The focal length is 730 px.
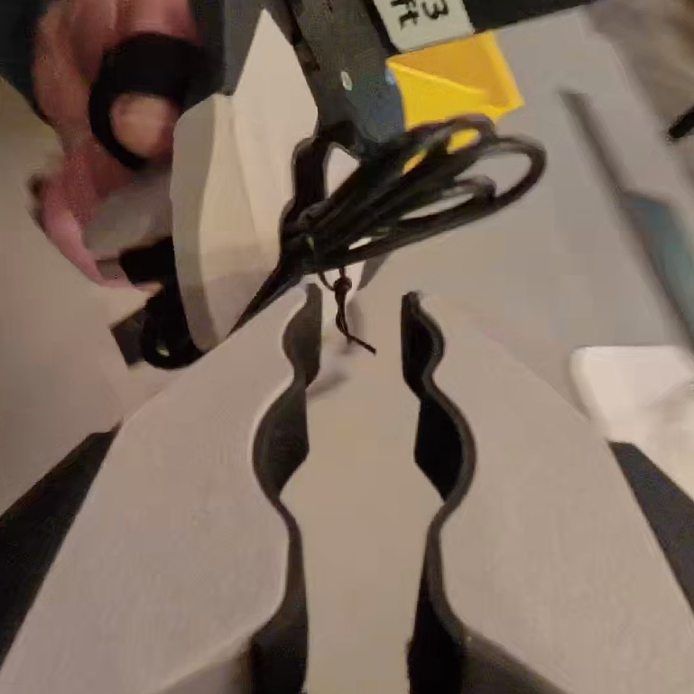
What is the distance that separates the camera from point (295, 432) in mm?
106

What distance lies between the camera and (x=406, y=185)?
0.147 meters

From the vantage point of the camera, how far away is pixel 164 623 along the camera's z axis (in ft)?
0.230

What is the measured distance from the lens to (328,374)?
0.423 m

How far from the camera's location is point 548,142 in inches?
28.14
